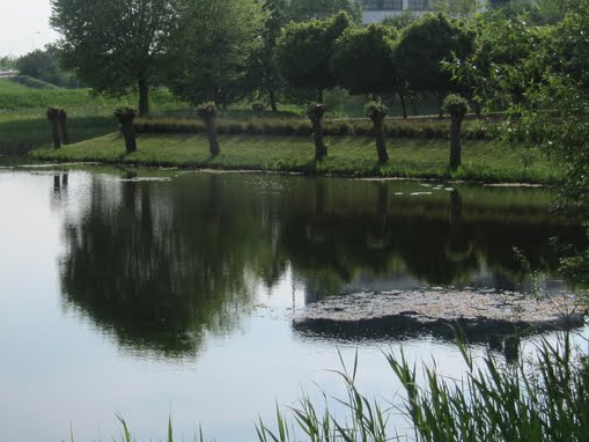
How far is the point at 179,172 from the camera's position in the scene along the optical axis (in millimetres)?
37227

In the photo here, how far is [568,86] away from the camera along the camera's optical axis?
35.0 ft

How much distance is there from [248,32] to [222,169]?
19682 millimetres

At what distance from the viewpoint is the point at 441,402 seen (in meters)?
7.36

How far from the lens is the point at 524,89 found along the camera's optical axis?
11.6m

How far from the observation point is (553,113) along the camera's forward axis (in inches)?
423

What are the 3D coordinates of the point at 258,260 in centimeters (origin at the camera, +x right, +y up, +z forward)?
(-62, -68, 1898)

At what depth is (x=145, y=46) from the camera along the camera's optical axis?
5426cm

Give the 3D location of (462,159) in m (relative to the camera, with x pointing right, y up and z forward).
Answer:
(4.82, 1.81, 32.41)

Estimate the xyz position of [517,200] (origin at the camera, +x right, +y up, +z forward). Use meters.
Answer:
(5.16, 0.49, 26.23)

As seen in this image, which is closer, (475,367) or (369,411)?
(369,411)

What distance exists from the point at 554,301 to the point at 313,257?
552cm

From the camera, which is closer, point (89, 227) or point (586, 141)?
point (586, 141)

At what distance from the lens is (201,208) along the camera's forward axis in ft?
87.5

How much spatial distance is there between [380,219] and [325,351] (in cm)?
1126

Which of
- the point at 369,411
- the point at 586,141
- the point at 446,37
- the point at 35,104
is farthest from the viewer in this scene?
the point at 35,104

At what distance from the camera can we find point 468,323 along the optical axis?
13594 millimetres

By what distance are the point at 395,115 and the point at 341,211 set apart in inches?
1097

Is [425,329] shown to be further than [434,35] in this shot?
No

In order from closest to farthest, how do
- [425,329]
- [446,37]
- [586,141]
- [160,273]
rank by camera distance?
[586,141]
[425,329]
[160,273]
[446,37]

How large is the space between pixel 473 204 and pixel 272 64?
32.8 m

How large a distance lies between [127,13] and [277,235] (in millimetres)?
35236

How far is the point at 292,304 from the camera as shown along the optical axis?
15353mm
